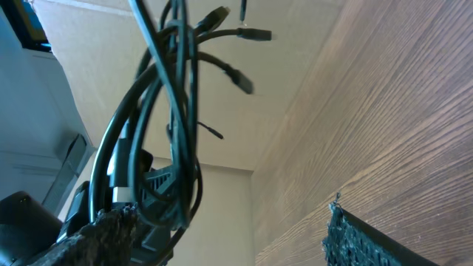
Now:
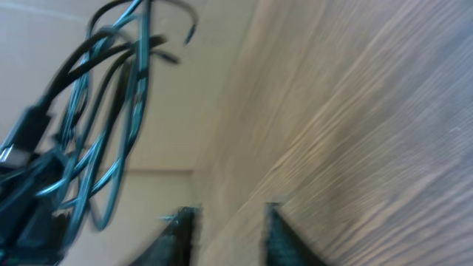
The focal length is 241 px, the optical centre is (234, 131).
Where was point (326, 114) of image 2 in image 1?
[428, 130]
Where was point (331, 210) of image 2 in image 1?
[426, 240]
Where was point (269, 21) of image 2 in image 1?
[358, 25]
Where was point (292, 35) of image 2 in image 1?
[388, 40]
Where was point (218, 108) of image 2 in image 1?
[287, 113]
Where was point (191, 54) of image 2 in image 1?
[267, 57]
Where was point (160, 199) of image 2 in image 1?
[218, 195]
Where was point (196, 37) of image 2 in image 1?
[275, 40]
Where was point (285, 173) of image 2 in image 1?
[365, 189]
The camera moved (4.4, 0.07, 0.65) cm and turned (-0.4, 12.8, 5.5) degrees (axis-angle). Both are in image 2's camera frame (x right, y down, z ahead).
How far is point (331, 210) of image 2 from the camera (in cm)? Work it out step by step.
In image 1: (426, 240)
Lens distortion: small
With the camera's turn undone = (426, 240) rotated by (0.4, -12.8, -5.5) degrees = (358, 210)
Shift in x = 358 - 331 = 27 px
Pixels from centre = 358 - 234 = 124 px
Depth = (focal length × move right - pixels from centre × move ahead) / shift = (241 × 4.4 - 124 × 0.65) / 27 = (1060.4 - 80.6) / 27 = 979.8 / 27 = 36.3 cm
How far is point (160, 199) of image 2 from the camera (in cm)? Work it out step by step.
In image 1: (218, 195)
Lens distortion: small
With the camera's turn undone = (218, 195) rotated by (0.4, -12.8, -5.5) degrees = (169, 200)
Shift in x = 169 - 160 = 9 px, too small to triangulate
Depth by eye ≈ 109.4 cm
